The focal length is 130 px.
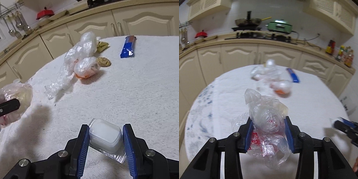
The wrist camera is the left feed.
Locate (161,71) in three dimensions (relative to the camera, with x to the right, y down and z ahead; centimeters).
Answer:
(12.1, -3.1, 20.0)

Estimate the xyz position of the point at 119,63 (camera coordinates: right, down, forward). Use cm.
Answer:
(6.1, -5.4, 27.3)

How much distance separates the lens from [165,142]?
116 mm

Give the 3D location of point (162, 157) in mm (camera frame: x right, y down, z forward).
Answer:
(43, 41, 64)

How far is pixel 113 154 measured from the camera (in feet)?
0.34

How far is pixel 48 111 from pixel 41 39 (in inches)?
45.20

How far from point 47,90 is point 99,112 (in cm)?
13.4

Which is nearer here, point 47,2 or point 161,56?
point 161,56

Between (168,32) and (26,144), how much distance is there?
762 millimetres

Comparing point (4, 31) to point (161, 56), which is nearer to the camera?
point (161, 56)

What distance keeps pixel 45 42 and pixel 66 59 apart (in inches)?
42.15

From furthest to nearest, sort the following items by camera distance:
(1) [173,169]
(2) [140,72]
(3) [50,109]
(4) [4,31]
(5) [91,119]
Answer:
(4) [4,31]
(3) [50,109]
(2) [140,72]
(5) [91,119]
(1) [173,169]

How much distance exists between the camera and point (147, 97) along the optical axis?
17.5 cm

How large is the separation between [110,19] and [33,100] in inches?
25.98

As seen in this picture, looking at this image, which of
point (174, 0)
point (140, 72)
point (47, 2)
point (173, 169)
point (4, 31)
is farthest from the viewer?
point (47, 2)

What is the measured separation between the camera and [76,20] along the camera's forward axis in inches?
33.38

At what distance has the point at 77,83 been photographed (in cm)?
28.0

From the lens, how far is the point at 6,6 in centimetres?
121.8

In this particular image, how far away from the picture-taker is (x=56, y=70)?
1.263 feet

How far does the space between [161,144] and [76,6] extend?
1619 millimetres

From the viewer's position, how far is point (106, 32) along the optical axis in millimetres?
801

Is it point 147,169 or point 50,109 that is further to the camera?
point 50,109

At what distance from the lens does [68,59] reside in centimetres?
28.9
